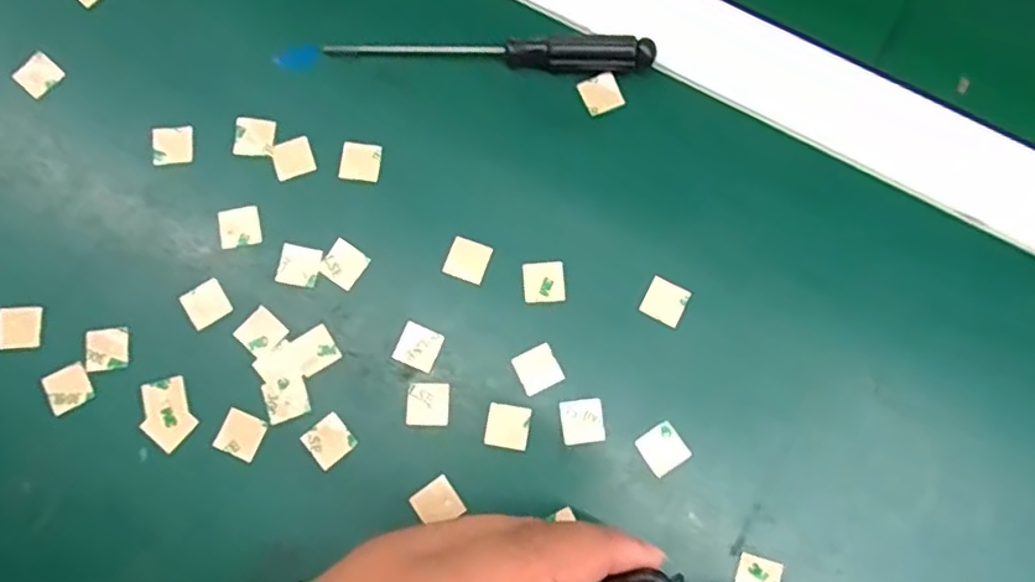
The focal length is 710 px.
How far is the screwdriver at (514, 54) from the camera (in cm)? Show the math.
Edge pixels: (281, 54), (657, 54)
Actual span across the view ≈ 15.2 cm
Span in pixels = 657 - 281 = 376 px
Depth = focal length × actual span / span in pixels = 710 × 15.2 / 376 = 28.7 cm
